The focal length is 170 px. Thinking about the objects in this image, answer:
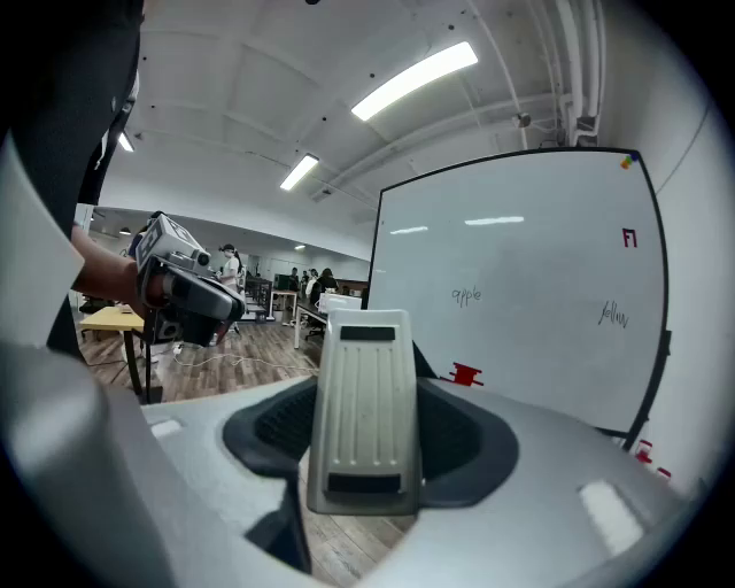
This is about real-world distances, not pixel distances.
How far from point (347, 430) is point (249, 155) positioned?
176.87 inches

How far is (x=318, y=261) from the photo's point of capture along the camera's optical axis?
564.6 centimetres

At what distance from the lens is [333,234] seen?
5.065 meters

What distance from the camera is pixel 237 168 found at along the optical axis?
9.270 feet

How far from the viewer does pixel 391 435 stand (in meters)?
0.069

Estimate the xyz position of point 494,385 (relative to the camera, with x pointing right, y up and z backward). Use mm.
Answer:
(435, -324, -478)

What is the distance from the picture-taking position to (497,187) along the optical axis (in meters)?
0.517

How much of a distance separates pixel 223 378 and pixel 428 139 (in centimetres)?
444.4

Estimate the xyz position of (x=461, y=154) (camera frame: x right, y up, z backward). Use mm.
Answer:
(1664, 2450, -2408)

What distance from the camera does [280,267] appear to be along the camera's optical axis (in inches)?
212.42

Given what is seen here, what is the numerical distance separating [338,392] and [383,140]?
3.524 metres

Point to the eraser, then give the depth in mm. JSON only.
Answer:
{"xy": [365, 402], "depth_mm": 78}

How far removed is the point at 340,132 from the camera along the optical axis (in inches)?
89.28

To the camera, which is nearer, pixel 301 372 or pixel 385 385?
pixel 385 385

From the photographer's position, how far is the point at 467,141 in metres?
2.098

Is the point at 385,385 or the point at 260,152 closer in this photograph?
the point at 385,385

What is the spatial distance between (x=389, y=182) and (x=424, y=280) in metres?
3.775

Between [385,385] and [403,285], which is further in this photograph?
[403,285]
